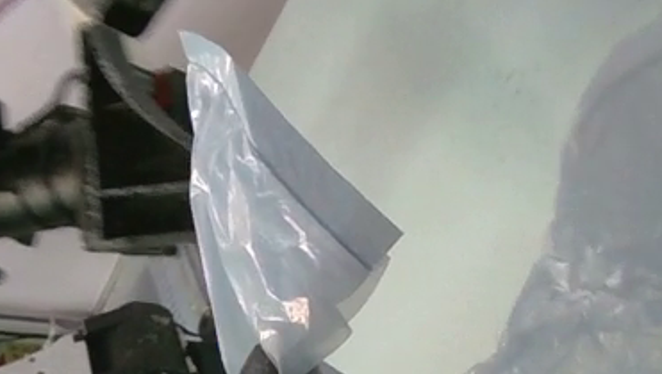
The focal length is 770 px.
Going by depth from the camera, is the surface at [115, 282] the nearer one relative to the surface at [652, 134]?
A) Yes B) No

B

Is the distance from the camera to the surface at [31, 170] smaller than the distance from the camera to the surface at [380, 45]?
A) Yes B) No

A

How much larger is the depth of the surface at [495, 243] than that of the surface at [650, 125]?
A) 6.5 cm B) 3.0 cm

A

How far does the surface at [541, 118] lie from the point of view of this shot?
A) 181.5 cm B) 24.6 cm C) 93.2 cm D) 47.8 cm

D

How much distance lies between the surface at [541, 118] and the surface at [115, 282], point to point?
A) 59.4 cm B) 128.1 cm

A

